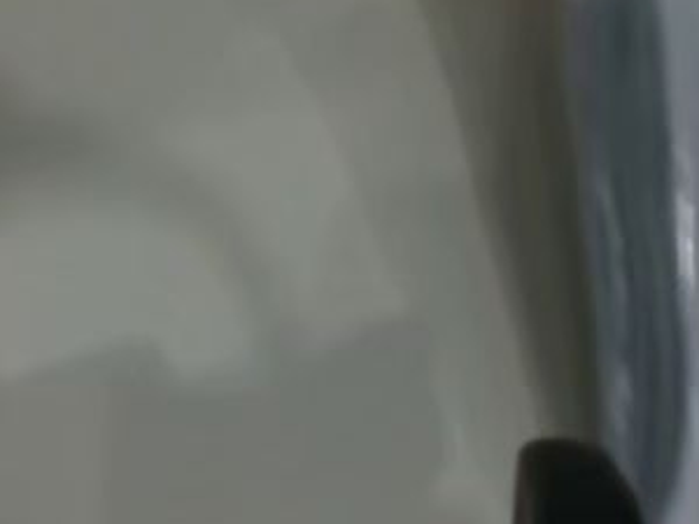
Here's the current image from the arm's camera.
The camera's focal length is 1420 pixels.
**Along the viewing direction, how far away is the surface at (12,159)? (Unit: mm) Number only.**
184

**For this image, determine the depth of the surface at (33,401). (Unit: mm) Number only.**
184

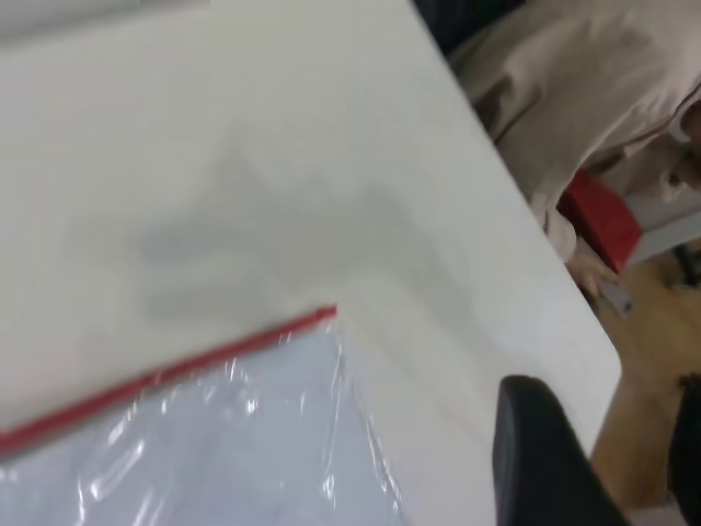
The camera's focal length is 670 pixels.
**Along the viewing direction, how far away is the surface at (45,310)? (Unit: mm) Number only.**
406

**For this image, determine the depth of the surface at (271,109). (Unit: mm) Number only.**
597

